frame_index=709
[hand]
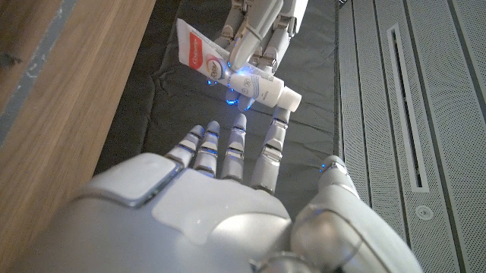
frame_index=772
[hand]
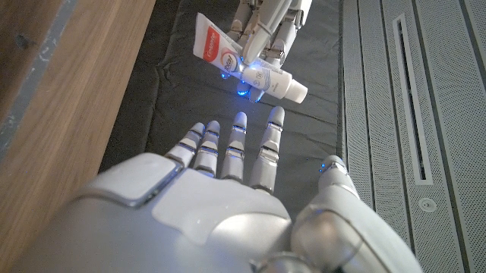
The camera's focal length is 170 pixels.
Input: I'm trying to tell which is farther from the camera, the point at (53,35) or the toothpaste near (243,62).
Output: The point at (53,35) is further away.
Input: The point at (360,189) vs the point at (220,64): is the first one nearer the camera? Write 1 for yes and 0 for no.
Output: 0
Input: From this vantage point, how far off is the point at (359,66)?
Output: I'd estimate 1567 mm.
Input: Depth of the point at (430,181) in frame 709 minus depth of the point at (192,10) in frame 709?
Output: Depth difference is 393 mm.
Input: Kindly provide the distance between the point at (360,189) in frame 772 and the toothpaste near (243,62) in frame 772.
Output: Approximately 1467 mm.
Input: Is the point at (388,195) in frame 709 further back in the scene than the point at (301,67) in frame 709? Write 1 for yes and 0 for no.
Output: 1
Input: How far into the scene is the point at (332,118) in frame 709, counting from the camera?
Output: The point at (332,118) in frame 709 sits about 810 mm away.
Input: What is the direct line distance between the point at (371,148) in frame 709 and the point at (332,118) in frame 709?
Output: Close to 758 mm.
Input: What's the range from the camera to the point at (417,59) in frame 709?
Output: I'd estimate 1236 mm.
